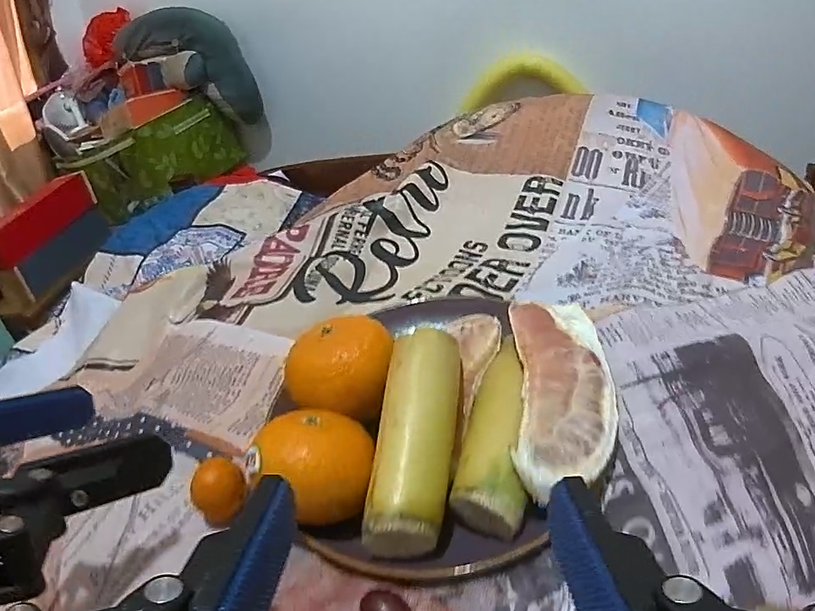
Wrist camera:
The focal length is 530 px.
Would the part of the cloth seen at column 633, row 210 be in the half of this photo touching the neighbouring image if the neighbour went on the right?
yes
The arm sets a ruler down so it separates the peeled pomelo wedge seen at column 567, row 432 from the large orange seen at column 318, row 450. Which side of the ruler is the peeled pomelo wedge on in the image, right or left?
right
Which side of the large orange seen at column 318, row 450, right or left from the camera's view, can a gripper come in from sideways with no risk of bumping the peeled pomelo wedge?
left
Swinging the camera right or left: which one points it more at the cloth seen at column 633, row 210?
right
